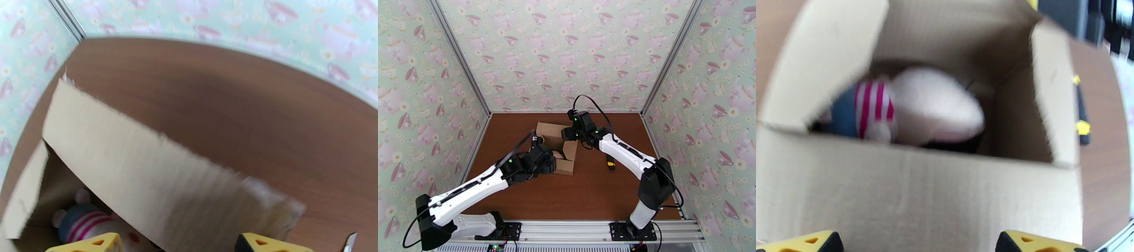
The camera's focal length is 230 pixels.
tool tip to the doll at (932, 105), in tool frame
Measure in meters.
right: 0.007 metres, up: 0.015 metres and forward: 0.120 metres

